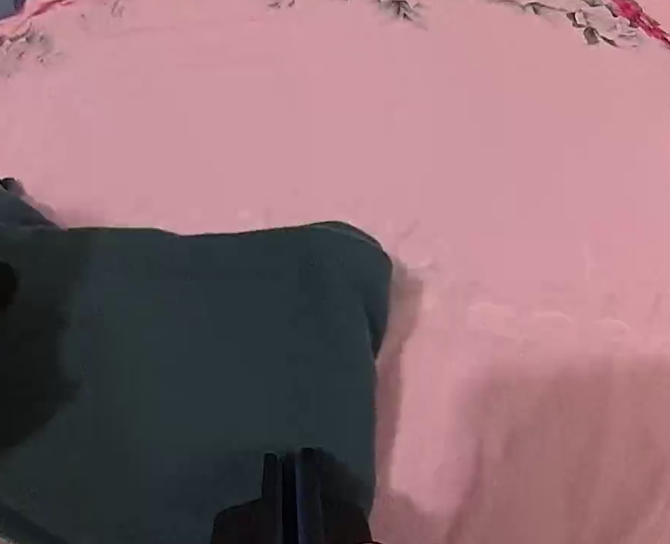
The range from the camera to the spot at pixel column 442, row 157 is 20.7 cm.
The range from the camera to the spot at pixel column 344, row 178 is 20.5 cm.
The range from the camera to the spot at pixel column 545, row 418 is 12.7 cm.
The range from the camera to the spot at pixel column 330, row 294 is 14.1 cm.
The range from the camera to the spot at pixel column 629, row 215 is 17.8 cm.
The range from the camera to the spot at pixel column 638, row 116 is 22.7 cm.
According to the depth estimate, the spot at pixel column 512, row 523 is 10.7 cm from the camera.
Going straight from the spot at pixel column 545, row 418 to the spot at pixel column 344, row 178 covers 13.0 cm.
